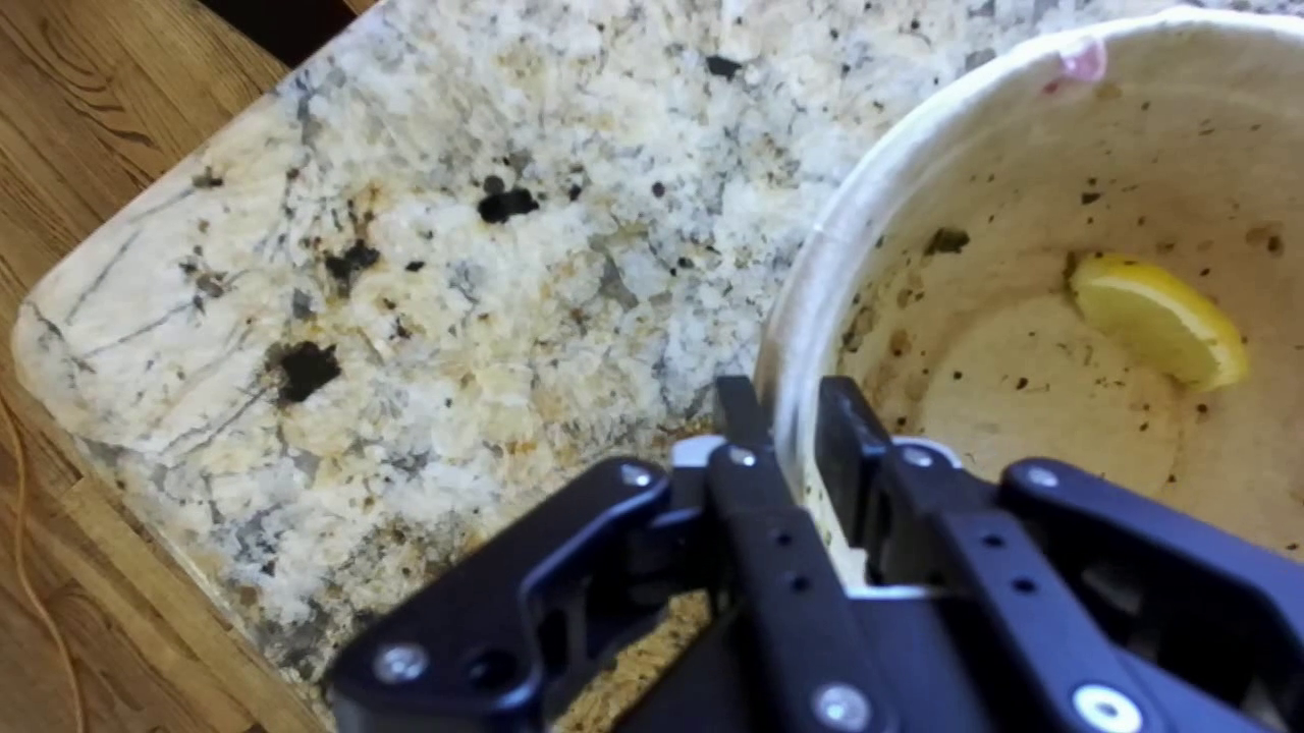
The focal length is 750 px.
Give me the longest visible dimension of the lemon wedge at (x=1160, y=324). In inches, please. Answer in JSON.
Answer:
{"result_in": 2.2}
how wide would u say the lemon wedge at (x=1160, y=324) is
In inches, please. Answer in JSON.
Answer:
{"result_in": 1.0}
